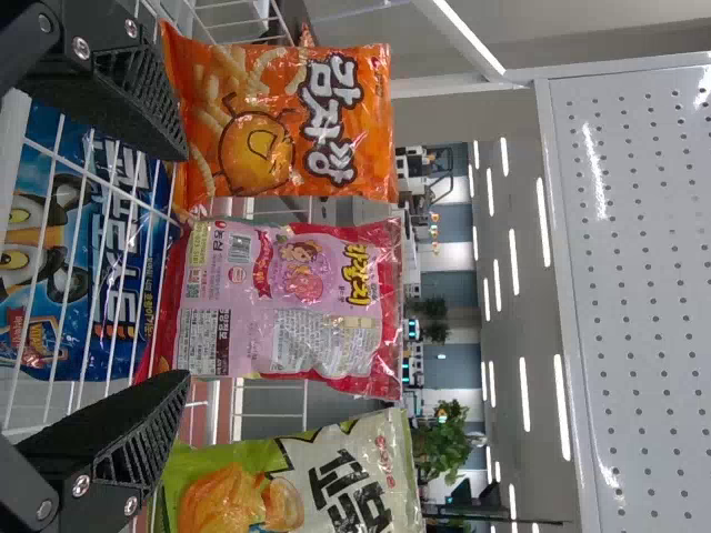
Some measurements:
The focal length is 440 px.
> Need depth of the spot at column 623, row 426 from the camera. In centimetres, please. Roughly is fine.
38
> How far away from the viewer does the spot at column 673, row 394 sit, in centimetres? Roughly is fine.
38
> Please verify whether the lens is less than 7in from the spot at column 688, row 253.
No.
